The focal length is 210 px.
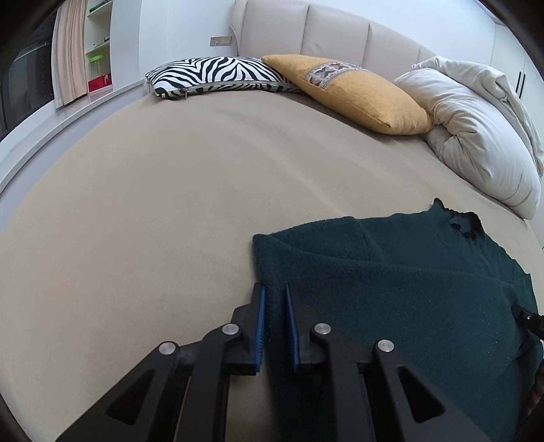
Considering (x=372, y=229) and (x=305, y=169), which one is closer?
(x=372, y=229)

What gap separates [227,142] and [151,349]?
21.5 cm

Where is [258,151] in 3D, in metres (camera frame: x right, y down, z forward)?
(-0.015, -0.090, 0.213)

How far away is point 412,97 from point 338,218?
0.63m

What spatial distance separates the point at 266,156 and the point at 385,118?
0.24m

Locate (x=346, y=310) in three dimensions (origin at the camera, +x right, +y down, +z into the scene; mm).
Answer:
(44, 45, 112)

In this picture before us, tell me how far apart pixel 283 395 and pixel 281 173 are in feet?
0.58

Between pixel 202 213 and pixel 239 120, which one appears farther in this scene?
pixel 239 120

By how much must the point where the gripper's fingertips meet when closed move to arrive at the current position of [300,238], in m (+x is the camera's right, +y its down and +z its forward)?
(0.019, -0.032, 0.009)

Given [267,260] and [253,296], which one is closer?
[253,296]

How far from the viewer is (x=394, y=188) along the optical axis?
0.694 feet

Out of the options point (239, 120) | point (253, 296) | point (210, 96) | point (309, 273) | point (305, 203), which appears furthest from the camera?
point (210, 96)

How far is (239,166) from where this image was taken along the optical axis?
18.9cm

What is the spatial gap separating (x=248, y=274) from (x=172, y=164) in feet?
0.46

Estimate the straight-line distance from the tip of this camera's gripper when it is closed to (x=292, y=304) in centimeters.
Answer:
3.5

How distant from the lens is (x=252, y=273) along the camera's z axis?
12.1cm

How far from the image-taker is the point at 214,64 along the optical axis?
1.156 feet

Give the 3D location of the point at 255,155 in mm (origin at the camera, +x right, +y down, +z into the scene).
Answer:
(-18, -83, 207)

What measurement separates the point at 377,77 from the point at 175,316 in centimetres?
57.5

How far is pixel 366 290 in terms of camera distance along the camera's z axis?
121mm

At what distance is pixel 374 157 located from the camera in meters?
0.26

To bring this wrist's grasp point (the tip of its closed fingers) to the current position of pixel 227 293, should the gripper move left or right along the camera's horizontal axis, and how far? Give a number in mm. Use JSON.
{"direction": "left", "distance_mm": 24}

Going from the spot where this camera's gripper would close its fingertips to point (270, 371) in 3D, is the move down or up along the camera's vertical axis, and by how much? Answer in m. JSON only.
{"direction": "down", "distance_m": 0.035}

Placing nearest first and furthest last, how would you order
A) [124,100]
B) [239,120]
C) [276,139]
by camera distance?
[276,139], [239,120], [124,100]

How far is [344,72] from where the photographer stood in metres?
0.33

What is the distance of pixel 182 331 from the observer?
0.09m

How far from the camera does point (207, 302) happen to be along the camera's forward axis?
4.14 inches
